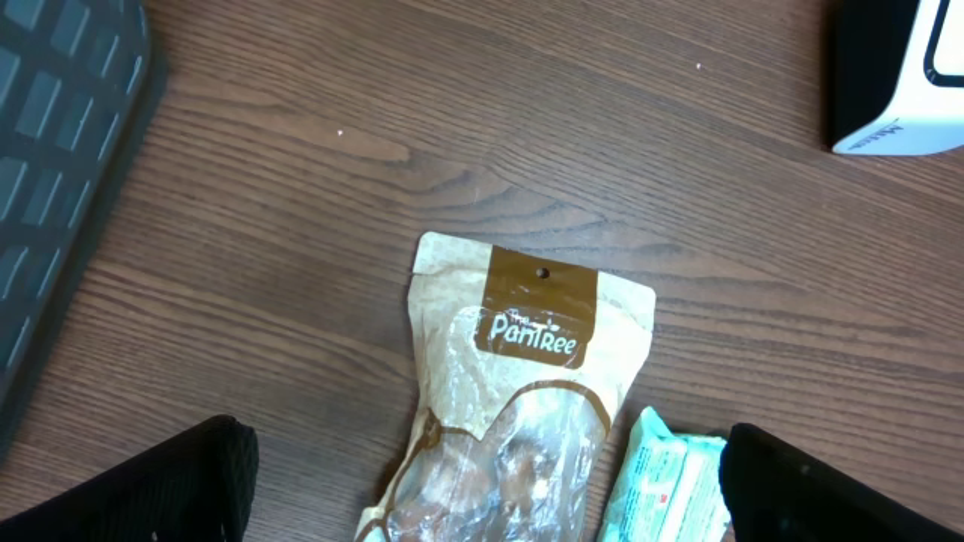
Along the horizontal axis, is the white barcode scanner at (898, 47) to the left of the gripper? (Y/N) N.
With the white barcode scanner at (898, 47) as the goal, is the required motion of the PanTree snack pouch at (533, 324) to the left or to the right in the image? Right.
If the teal packet at (668, 509) were moved to the right, would it end up farther from the gripper? (Y/N) Y.
Image-space vertical direction of the PanTree snack pouch at (533, 324) relative to the white barcode scanner at (898, 47): up or down? Down.
To head to the teal packet at (668, 509), should the PanTree snack pouch at (533, 324) move down or up in the image? Down.
Would a 200 millimetres forward shift leave the gripper's fingertips short of the PanTree snack pouch at (533, 324)? (Y/N) N.
